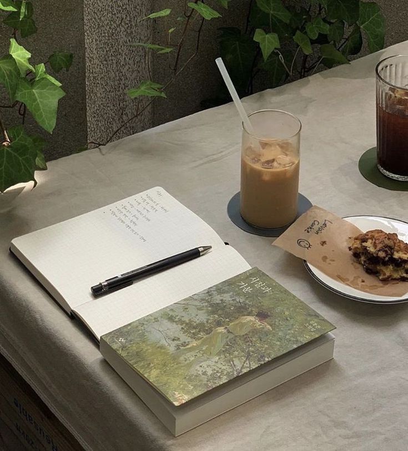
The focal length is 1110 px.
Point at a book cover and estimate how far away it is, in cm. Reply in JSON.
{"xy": [217, 334], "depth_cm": 111.5}
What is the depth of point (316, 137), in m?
1.51
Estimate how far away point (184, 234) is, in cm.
128.2
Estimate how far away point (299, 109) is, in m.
1.58
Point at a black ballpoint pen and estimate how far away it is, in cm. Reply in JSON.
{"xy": [147, 271], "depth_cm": 121.5}
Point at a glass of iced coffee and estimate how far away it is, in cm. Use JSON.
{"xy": [270, 168], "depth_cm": 128.0}
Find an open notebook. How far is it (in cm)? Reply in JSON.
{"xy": [123, 253], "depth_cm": 125.0}
